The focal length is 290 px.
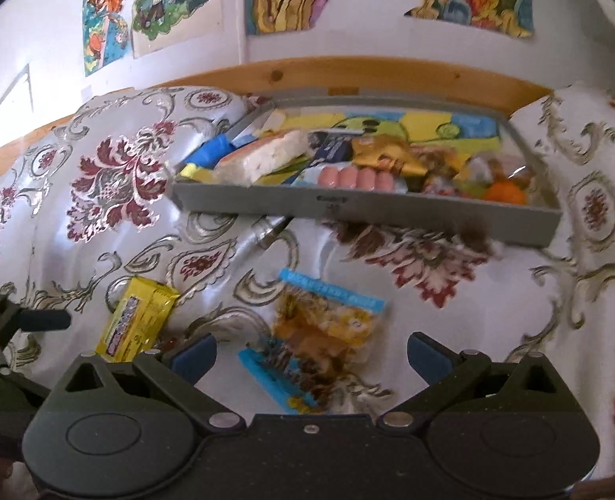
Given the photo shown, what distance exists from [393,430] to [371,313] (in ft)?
0.429

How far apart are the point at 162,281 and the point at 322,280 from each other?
12.8 centimetres

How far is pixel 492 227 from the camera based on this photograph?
0.190m

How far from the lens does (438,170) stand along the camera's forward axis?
0.236 metres

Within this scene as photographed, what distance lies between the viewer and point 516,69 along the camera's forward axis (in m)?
0.346

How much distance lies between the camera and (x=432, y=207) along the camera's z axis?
0.198 meters

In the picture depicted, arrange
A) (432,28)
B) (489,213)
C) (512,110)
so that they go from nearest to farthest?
(489,213)
(512,110)
(432,28)

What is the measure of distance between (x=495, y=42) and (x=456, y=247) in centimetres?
44.1

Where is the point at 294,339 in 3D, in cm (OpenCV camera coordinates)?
(-0.8, 5.6, 18.1)

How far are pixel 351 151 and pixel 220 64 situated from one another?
0.389 m

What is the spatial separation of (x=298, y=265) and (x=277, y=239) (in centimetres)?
3.7

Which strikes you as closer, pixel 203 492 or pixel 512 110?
pixel 203 492

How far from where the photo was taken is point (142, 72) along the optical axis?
536 mm

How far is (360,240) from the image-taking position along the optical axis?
0.221m

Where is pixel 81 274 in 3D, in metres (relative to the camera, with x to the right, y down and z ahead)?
(-0.232, 0.022, 0.236)

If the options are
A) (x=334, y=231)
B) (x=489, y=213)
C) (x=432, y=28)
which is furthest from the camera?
(x=432, y=28)

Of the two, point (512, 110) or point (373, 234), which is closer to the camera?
point (373, 234)

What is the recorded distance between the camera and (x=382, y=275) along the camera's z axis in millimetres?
189

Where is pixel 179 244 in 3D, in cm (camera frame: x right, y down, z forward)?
(-12.8, -0.6, 27.7)

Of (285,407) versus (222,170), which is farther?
(222,170)

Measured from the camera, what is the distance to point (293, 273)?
200 millimetres

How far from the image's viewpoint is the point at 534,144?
0.244m

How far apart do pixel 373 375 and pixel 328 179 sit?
152 mm
